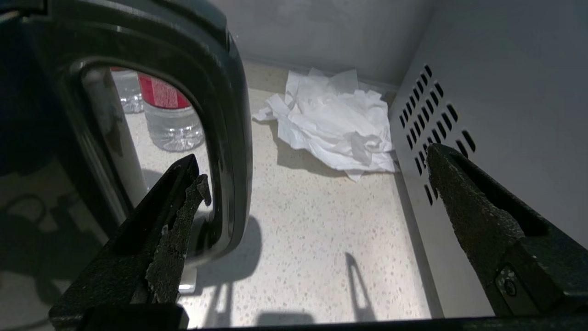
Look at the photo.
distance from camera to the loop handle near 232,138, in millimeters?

I'd estimate 109 millimeters.

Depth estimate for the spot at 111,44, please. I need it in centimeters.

7.9 centimeters from the camera.

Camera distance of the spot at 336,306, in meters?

Its depth is about 0.250 meters.

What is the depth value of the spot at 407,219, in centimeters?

About 33.3 centimeters.

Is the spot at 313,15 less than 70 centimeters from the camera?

Yes

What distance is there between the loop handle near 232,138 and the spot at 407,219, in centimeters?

Just about 27.8 centimeters.

